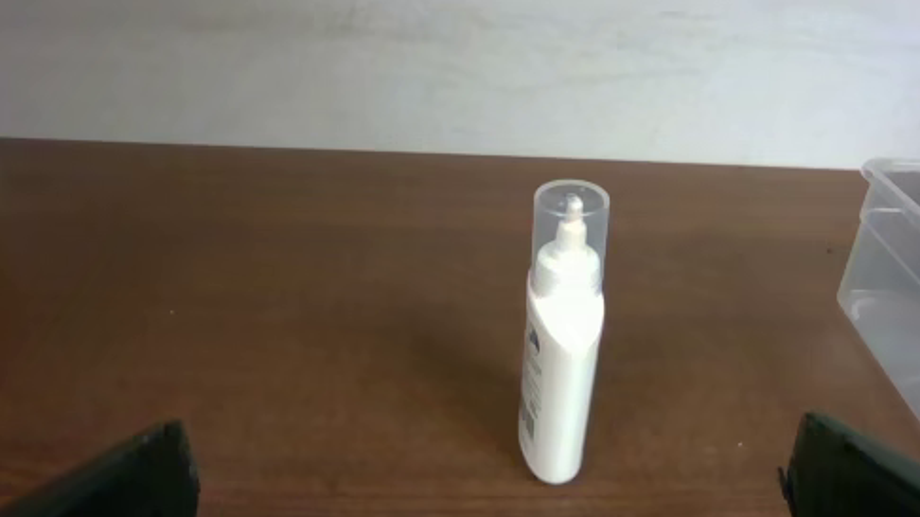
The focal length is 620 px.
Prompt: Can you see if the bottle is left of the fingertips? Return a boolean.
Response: false

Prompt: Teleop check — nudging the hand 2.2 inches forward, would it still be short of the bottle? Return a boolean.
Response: true

